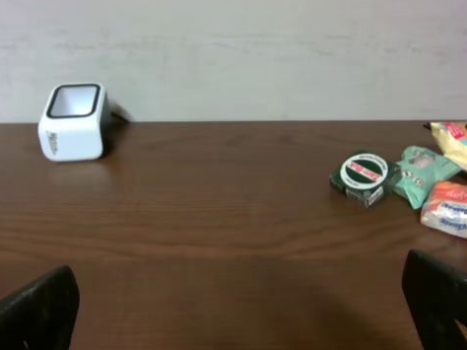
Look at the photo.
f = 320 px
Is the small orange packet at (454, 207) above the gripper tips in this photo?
yes

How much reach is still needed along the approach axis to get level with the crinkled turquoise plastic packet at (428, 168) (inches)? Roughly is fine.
roughly 12 in

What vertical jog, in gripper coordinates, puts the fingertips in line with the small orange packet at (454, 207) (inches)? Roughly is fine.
down by 4 in

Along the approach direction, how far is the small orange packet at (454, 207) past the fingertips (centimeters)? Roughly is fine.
roughly 22 cm

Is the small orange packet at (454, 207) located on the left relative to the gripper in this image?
no

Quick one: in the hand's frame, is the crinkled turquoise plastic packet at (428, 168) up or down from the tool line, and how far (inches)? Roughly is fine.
down by 4 in

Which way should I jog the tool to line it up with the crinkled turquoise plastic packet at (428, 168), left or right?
right

